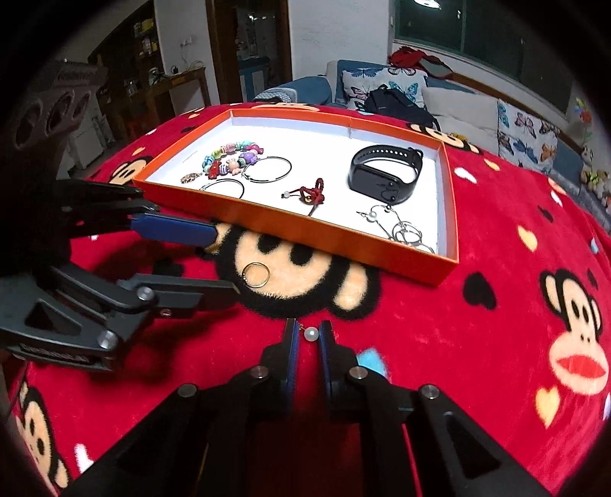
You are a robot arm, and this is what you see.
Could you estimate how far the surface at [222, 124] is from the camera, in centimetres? Measured from the camera, the surface at [222, 124] is 28.0cm away.
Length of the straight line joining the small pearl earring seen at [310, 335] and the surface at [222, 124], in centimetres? The distance of the small pearl earring seen at [310, 335] from the surface at [222, 124] is about 31.2cm.
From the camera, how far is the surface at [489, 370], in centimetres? The surface at [489, 370] appears at a camera distance of 10.0cm.
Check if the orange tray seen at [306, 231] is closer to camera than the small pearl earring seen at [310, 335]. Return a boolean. False
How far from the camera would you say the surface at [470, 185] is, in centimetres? The surface at [470, 185] lies at roughly 21.0cm from the camera.
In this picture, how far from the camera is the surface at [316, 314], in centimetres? Along the camera's viewing axis, the surface at [316, 314] is 13.3cm out.
